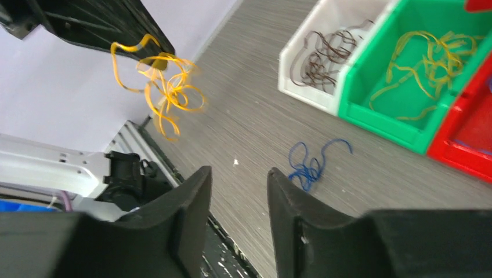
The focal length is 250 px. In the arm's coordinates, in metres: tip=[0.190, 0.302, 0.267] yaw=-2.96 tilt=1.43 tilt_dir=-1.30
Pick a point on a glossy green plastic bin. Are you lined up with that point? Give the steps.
Glossy green plastic bin: pixel (438, 17)
Going straight down, the gripper lands at: (338, 235)
Offset right in the image ≈ 0.190 m
Offset up in the image ≈ 0.241 m
Image right, in the arm's axes = (cos(yaw), sin(yaw)) = (cos(-2.96), sin(-2.96)) = (-0.984, -0.181)
Image up, in the arm's axes = (-sin(yaw), cos(yaw)) = (0.181, -0.984)
Move = offset right × image right + offset up × image up = 0.190 × (-0.984, -0.181) + 0.241 × (0.181, -0.984) = (-0.143, -0.272) m
Goal = tip + move = (0.190, 0.302) + (-0.143, -0.272) = (0.047, 0.030) m
Distance to move = √((-0.143)² + (-0.272)²) = 0.307 m
Lined up (within 0.02 m)? 0.307 ≥ 0.02, so no
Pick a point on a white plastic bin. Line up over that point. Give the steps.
White plastic bin: pixel (335, 14)
Going straight down, the gripper lands at: (338, 235)
Offset right in the image ≈ 0.077 m
Offset up in the image ≈ 0.348 m
Image right, in the arm's axes = (cos(yaw), sin(yaw)) = (cos(-2.96), sin(-2.96)) = (-0.984, -0.181)
Image up, in the arm's axes = (-sin(yaw), cos(yaw)) = (0.181, -0.984)
Move = offset right × image right + offset up × image up = 0.077 × (-0.984, -0.181) + 0.348 × (0.181, -0.984) = (-0.013, -0.356) m
Goal = tip + move = (0.190, 0.302) + (-0.013, -0.356) = (0.177, -0.054) m
Distance to move = √((-0.013)² + (-0.356)²) = 0.356 m
Lined up to begin with (within 0.02 m)? 0.356 ≥ 0.02, so no
